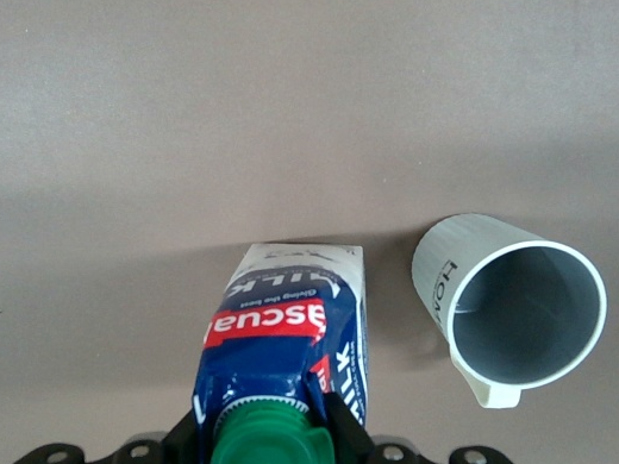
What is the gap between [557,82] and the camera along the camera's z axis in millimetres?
306

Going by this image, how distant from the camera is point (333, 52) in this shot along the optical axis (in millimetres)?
300

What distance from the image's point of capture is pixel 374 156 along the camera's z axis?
0.314 metres

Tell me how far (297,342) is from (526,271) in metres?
0.224

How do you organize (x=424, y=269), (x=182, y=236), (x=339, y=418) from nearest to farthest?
(x=339, y=418)
(x=424, y=269)
(x=182, y=236)

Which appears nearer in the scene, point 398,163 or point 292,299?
point 292,299

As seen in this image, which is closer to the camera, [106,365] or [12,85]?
[12,85]

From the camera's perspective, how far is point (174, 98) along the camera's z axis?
304 millimetres

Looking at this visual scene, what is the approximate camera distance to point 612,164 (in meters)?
0.318

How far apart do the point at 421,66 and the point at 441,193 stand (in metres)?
0.084

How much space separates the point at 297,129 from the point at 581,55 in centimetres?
18.9

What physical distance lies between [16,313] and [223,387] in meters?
0.283

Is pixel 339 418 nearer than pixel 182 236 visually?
Yes

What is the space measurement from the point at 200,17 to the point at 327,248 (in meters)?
0.166

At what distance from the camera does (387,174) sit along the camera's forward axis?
31.7cm

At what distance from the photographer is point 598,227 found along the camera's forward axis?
32.7cm

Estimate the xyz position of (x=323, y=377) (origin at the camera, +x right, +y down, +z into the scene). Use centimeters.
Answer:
(0.4, 4.5, 13.9)

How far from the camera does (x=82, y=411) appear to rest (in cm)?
35.2

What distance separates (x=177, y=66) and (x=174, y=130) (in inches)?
1.59

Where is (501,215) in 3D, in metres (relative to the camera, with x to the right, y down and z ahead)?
(0.134, -0.011, 0.324)

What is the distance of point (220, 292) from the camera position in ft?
1.092

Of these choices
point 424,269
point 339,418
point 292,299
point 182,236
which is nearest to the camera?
point 339,418

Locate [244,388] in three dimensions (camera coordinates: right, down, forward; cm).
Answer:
(-1.8, 4.4, 12.7)
